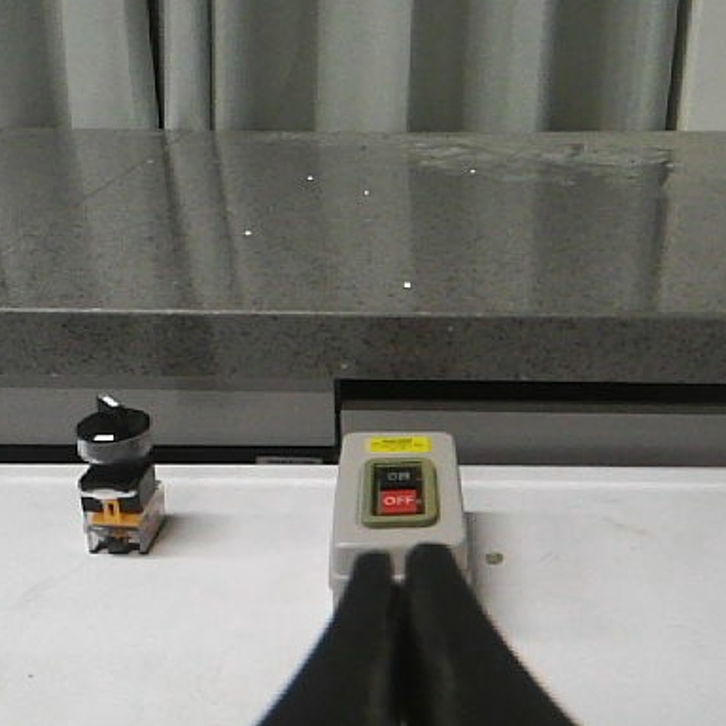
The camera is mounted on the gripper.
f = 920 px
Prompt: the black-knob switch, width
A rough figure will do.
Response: 3cm wide.

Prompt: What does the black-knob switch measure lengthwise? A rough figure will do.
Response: It comes to about 7cm.

